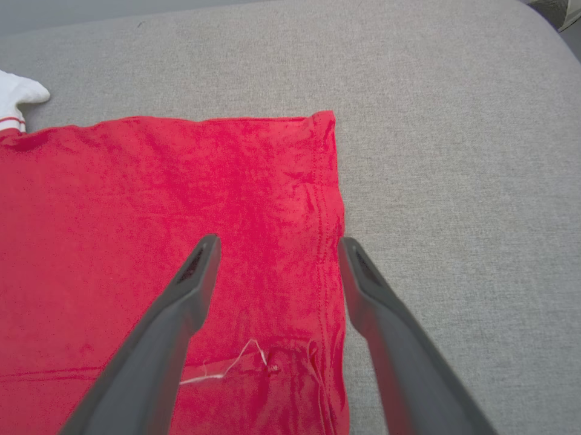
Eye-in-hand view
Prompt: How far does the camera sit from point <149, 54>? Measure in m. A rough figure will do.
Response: Somewhere near 0.29 metres.

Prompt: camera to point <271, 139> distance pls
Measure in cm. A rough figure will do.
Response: It's about 23 centimetres away.

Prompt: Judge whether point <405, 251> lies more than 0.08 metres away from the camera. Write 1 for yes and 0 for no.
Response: 1

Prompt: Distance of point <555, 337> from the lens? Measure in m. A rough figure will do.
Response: 0.19 metres, roughly.

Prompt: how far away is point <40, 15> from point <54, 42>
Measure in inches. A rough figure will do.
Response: approx 14 inches

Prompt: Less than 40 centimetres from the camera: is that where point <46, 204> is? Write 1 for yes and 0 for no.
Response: 1

